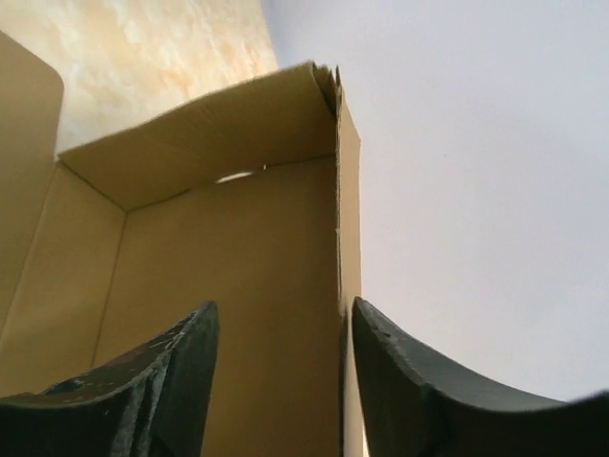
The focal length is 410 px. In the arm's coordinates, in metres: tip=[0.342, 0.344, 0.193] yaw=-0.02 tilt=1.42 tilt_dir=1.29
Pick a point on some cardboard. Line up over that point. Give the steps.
Cardboard: pixel (93, 245)
Where the gripper would land: (25, 348)
Offset right in the picture ≈ 0.026 m
Offset up in the picture ≈ 0.073 m
Picture right, in the arm's axes = (cos(yaw), sin(yaw)) = (cos(-0.02), sin(-0.02)) = (1.000, -0.020)
Picture up, in the arm's axes = (-sin(yaw), cos(yaw)) = (0.020, 1.000)
Move = offset right × picture right + offset up × picture up = 0.026 × (1.000, -0.020) + 0.073 × (0.020, 1.000) = (0.027, 0.072) m
Target = tip + move = (0.342, 0.344) + (0.027, 0.072) = (0.369, 0.416) m
Distance to move = √(0.027² + 0.072²) = 0.077 m
Lined up before the move (within 0.02 m)? 0.077 ≥ 0.02, so no
